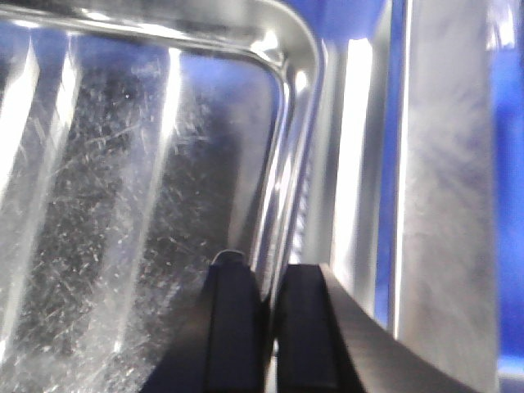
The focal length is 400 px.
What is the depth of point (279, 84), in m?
0.213
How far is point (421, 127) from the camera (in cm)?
16.7
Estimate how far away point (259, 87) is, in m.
0.212
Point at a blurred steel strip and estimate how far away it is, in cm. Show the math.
Pixel: (447, 204)
Opposite edges: (399, 197), (493, 195)
Apparent size = √((493 - 399)² + (197 - 195)²) = 94 px
Physical size ≈ 3.6 cm
Distance from the camera = focal length · physical size / apparent size = 400 · 3.6 / 94 = 15.3 cm
